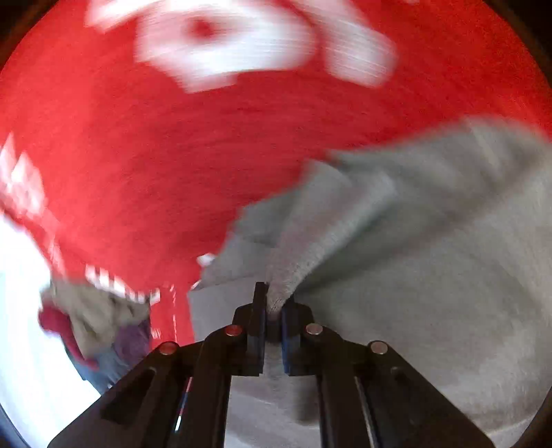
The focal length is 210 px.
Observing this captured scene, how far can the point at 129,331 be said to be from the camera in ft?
2.11

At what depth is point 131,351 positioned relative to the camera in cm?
61.9

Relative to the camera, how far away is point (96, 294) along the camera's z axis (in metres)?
0.60

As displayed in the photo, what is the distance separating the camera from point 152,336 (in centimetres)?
64.7

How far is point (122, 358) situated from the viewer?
591 millimetres
